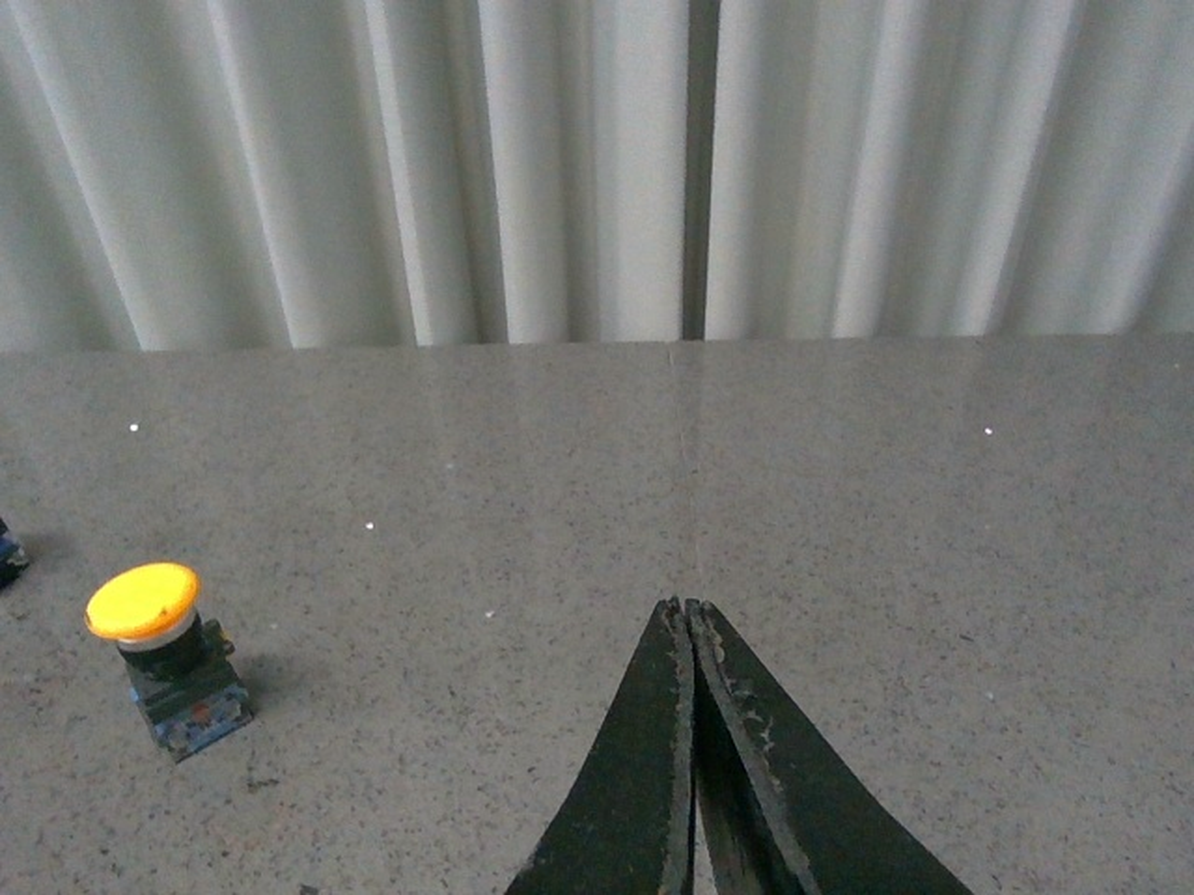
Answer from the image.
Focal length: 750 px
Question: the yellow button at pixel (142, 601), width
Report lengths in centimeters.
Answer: Probably around 3.7 centimeters.

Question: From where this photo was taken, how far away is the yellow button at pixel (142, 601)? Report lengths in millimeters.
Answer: Somewhere near 279 millimeters.

